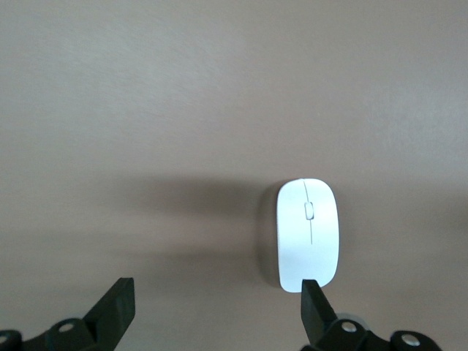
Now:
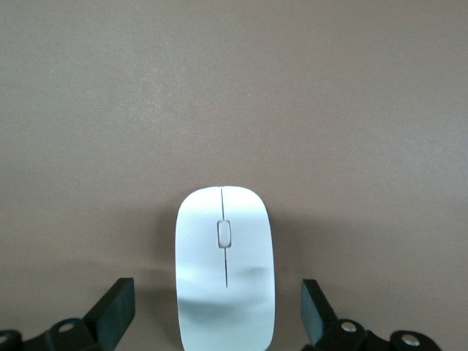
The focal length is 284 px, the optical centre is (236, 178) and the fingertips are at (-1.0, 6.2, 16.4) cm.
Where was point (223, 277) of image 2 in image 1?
[309, 238]
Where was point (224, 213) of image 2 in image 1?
[308, 198]
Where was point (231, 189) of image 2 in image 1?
[311, 180]
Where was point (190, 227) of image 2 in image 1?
[287, 207]
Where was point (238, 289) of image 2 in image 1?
[318, 245]
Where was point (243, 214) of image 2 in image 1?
[320, 198]
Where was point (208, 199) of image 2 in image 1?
[296, 188]
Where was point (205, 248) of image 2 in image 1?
[297, 220]
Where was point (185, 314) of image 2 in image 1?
[285, 261]
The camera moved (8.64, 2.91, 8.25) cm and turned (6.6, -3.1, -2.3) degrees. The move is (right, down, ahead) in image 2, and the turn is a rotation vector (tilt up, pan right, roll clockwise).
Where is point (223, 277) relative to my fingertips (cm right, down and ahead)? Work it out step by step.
Match in image 1: (309, 238)
Lens distortion: small
Without the rotation = (309, 238) rotated by (-6.6, 3.1, 2.3) degrees = (325, 278)
Shift in x = 325 - 223 = 102 px
Pixels from centre = 325 - 236 = 89 px
Depth = (focal length * move right - pixels from centre * move ahead) / shift = (284 * 8.64 - 89 * 8.25) / 102 = (2453.76 - 734.25) / 102 = 1719.51 / 102 = 16.9 cm
Right of the camera = (x - centre x) * depth / focal length = (223 - 236) * 16.9 / 284 = -0.8 cm
Down from the camera = (y - centre y) * depth / focal length = (277 - 178) * 16.9 / 284 = 5.9 cm
From the fingertips = (right, down, depth) - fingertips = (-0.8, 5.9, 16.9) - (-1.0, 6.2, 16.4) = (0.2, -0.3, 0.5) cm
Between the fingers? maybe
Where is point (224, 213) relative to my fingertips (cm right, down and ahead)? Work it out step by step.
Match in image 1: (308, 198)
Lens distortion: small
Without the rotation = (308, 198) rotated by (-6.6, 3.1, 2.3) degrees = (324, 235)
Shift in x = 324 - 224 = 100 px
Pixels from centre = 324 - 236 = 88 px
Depth = (focal length * move right - pixels from centre * move ahead) / shift = (284 * 8.64 - 88 * 8.25) / 100 = (2453.76 - 726) / 100 = 1727.76 / 100 = 17.3 cm
Right of the camera = (x - centre x) * depth / focal length = (224 - 236) * 17.3 / 284 = -0.7 cm
Down from the camera = (y - centre y) * depth / focal length = (213 - 178) * 17.3 / 284 = 2.1 cm
From the fingertips = (right, down, depth) - fingertips = (-0.7, 2.1, 17.3) - (-1.0, 6.2, 16.4) = (0.3, -4.1, 0.9) cm
Between the fingers? no
